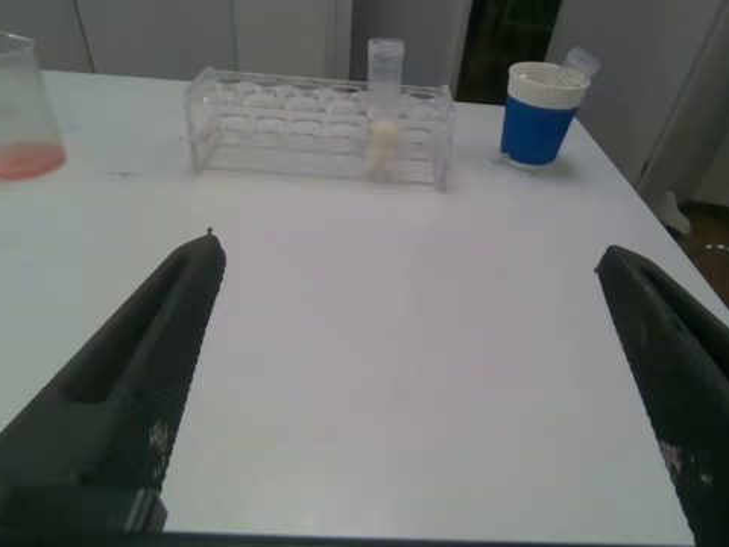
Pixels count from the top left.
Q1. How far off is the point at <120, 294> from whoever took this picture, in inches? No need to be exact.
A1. 13 inches

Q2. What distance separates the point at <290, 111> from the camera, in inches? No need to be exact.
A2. 17 inches

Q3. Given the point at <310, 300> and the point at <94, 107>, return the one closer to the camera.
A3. the point at <310, 300>

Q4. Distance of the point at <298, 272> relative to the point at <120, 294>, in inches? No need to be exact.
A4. 5 inches

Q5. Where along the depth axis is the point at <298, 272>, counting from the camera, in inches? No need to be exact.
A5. 14 inches

